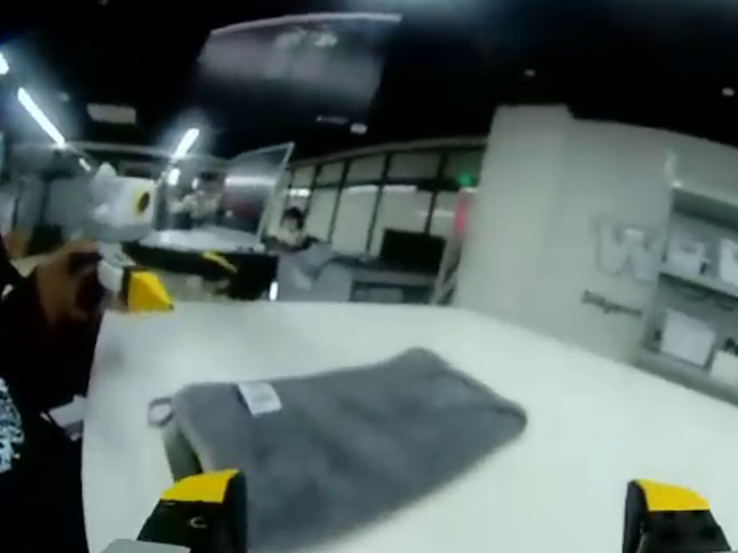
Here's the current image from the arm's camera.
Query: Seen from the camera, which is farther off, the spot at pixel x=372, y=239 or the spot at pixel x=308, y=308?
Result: the spot at pixel x=372, y=239
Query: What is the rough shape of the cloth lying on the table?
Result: Roughly rectangular
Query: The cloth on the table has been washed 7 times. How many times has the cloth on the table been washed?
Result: 7 times
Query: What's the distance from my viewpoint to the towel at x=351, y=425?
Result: about 0.27m
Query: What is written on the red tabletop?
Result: The tabletop is white, not red, and no writing can be seen on it.
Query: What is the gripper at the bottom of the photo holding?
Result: It isn't holding anything; its jaws are open and apart.
